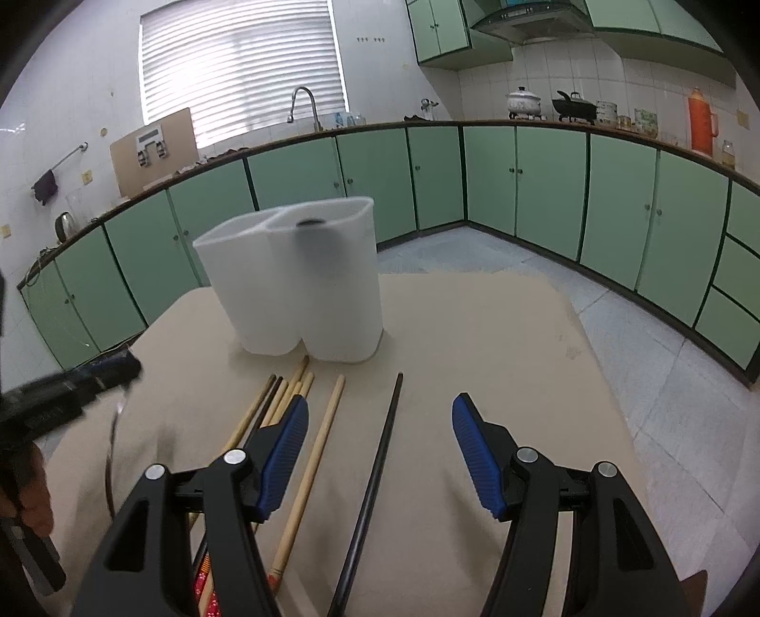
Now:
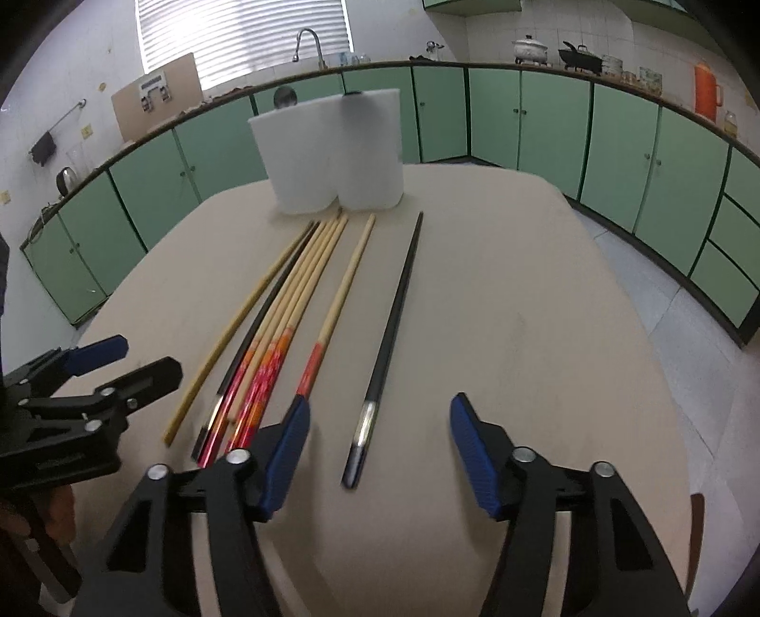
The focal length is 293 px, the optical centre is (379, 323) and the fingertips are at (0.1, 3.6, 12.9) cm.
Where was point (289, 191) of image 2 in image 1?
[248, 326]
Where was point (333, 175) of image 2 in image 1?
[294, 316]
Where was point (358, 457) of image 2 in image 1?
out of view
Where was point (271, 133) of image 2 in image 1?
[216, 261]
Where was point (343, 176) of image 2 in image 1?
[304, 322]
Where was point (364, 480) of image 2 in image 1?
out of view
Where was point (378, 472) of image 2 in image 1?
out of view
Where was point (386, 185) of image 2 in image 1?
[356, 334]
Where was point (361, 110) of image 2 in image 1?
[320, 243]
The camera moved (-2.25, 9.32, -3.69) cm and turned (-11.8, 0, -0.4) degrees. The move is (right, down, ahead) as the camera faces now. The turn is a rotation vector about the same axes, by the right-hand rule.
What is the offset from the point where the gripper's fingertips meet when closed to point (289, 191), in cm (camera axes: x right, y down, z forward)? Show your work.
Same point in image 1: (248, 326)
Lens distortion: too large to triangulate
Estimated depth ≈ 27.4 cm
Right of the camera ≈ -9.5 cm
Down from the camera ≈ -14.0 cm
From the fingertips = (right, down, depth) - fingertips = (-9.5, -14.0, 27.4) - (0.1, 3.6, 12.9) = (-9.6, -17.6, 14.5) cm
Between the fingers? no
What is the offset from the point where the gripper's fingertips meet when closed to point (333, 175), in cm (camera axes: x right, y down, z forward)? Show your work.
Same point in image 1: (294, 316)
Lens distortion: too large to triangulate
Estimated depth ≈ 25.7 cm
Right of the camera ≈ -4.5 cm
Down from the camera ≈ -14.5 cm
From the fingertips = (right, down, depth) - fingertips = (-4.5, -14.5, 25.7) - (0.1, 3.6, 12.9) = (-4.6, -18.1, 12.8) cm
Between the fingers? no
